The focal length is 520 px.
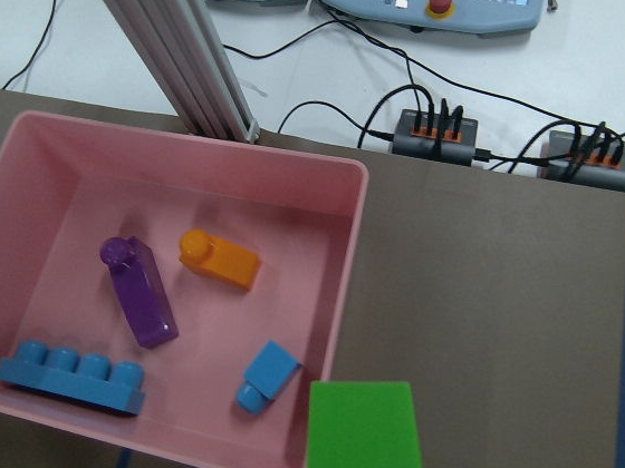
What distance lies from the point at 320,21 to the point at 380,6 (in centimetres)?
8.9

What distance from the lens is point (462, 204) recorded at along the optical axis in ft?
1.616

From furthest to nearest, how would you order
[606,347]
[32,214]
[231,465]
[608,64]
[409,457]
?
[608,64]
[32,214]
[606,347]
[231,465]
[409,457]

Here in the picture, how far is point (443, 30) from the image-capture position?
689 millimetres

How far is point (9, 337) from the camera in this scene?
0.495 m

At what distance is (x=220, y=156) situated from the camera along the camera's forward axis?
45.2 centimetres

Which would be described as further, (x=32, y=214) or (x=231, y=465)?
(x=32, y=214)

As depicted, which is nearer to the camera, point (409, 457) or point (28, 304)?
point (409, 457)

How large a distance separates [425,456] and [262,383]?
0.146 m

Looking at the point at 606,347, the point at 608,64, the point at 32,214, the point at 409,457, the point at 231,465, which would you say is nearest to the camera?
the point at 409,457

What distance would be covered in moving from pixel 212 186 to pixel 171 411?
0.700 feet

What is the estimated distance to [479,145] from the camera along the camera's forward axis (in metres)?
0.628

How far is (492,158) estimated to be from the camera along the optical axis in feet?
1.961

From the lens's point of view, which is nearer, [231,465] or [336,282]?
[231,465]

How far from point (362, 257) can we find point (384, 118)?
0.245 metres

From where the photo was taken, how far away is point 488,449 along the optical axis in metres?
0.419

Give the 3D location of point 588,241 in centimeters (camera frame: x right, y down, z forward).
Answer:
(25.1, 0.7, 46.6)

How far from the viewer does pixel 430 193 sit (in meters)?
0.501

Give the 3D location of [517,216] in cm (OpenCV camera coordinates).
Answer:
(19.2, -1.6, 48.2)

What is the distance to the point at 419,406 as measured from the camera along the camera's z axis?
437 millimetres

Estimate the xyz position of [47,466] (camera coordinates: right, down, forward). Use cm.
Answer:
(-23.4, 20.5, 46.0)

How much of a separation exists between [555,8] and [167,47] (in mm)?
541

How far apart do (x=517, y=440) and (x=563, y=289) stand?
0.136 meters
